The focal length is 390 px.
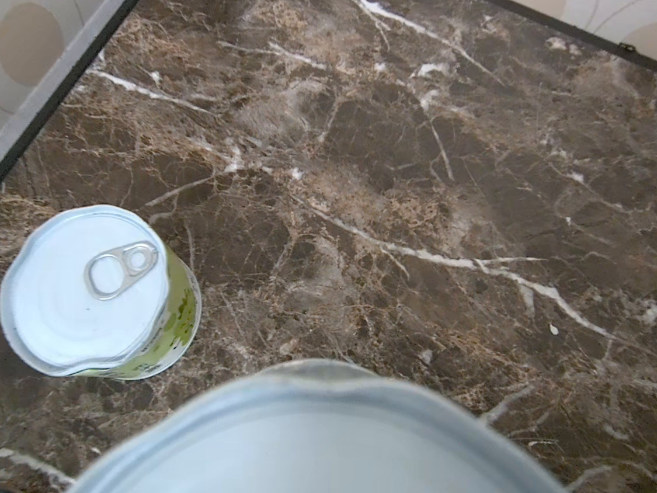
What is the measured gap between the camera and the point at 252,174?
0.265 meters

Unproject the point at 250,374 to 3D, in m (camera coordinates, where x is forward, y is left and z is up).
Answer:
(0.227, 0.046, -0.070)

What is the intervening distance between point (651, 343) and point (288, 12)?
33.1 cm

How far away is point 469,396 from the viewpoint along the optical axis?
0.234 meters

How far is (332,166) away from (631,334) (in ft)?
0.704

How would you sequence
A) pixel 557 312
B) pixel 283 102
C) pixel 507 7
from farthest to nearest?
pixel 507 7 → pixel 283 102 → pixel 557 312

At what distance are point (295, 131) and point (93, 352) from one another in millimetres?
180

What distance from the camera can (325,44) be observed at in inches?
11.91

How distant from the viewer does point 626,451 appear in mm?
233

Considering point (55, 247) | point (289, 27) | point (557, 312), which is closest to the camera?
point (55, 247)

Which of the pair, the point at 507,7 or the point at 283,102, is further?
the point at 507,7

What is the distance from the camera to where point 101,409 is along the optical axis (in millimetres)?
215

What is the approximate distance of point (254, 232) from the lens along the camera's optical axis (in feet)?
0.830

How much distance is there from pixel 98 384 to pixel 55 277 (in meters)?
0.075

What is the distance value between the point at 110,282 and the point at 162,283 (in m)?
0.024

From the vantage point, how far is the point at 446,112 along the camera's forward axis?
11.53 inches

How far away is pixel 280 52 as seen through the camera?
0.974ft

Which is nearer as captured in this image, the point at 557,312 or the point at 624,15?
the point at 557,312

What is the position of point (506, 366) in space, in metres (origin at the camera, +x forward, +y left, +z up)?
(0.241, -0.107, -0.068)

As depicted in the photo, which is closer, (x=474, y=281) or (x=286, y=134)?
(x=474, y=281)

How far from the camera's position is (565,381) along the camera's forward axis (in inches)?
9.53

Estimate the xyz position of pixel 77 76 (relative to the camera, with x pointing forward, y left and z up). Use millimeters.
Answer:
(284, 186, 118)

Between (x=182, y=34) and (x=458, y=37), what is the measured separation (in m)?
0.213
